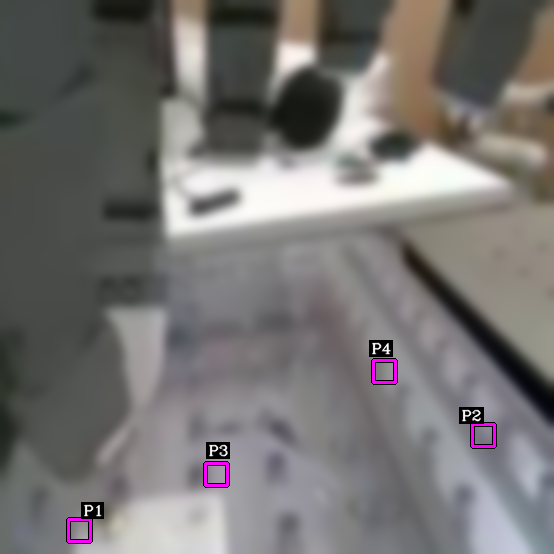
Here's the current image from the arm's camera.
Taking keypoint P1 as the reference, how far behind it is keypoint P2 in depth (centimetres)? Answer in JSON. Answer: {"result_cm": 3.7}
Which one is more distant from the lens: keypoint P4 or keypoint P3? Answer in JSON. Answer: {"result": "keypoint P4"}
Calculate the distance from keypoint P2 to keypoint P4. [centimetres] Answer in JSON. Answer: {"result_cm": 6.9}
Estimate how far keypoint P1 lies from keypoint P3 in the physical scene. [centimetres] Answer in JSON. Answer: {"result_cm": 6.1}
